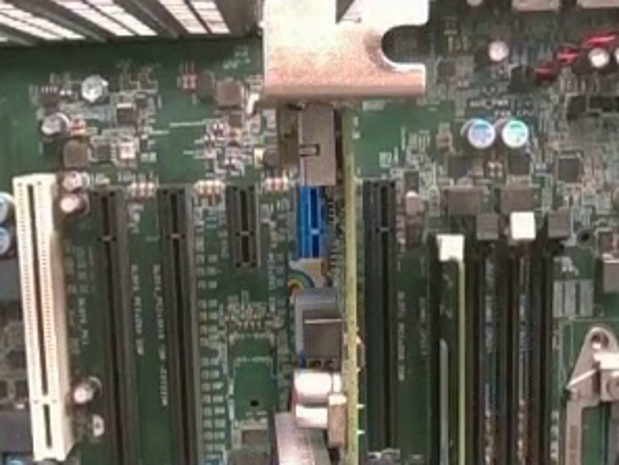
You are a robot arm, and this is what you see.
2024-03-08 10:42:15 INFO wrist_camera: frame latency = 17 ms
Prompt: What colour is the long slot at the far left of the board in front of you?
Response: The long slot at the far left is off-white.

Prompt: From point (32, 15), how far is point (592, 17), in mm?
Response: Roughly 157 millimetres

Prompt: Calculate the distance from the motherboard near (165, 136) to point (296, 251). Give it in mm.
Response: Roughly 52 millimetres

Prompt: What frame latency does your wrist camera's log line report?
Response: The log line reports a frame latency of 17 ms.

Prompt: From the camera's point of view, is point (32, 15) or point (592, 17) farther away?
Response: Point (592, 17)

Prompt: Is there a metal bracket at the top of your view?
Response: Yes, there is.

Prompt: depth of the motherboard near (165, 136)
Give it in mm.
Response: Roughly 245 millimetres

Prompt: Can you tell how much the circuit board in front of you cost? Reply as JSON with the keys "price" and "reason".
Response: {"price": null, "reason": "I can't tell the price of the circuit board from a photo."}

